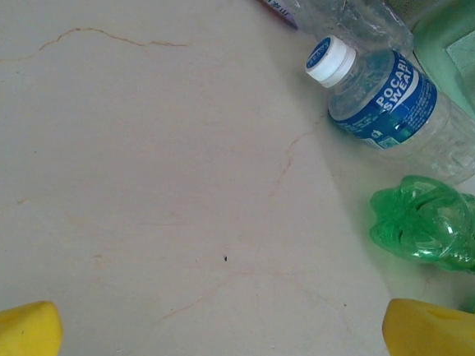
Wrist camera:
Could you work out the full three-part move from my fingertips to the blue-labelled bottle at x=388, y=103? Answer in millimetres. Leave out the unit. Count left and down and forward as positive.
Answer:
-115, -35, 156
